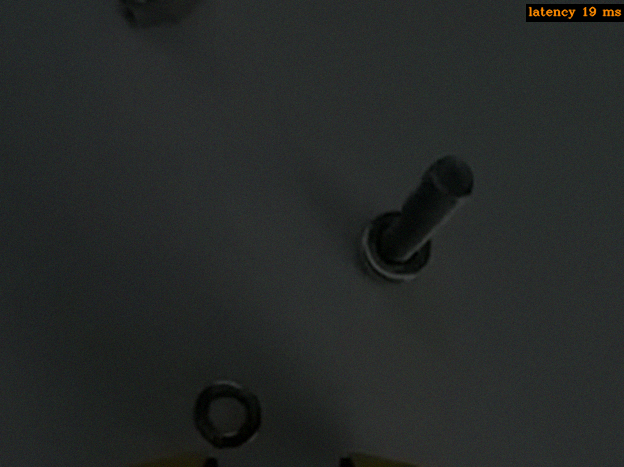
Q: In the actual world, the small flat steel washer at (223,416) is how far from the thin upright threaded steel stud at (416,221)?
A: Around 78mm.
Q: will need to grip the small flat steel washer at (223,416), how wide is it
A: Around 20mm across.
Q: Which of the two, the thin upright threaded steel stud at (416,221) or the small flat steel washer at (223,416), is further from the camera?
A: That's the small flat steel washer.
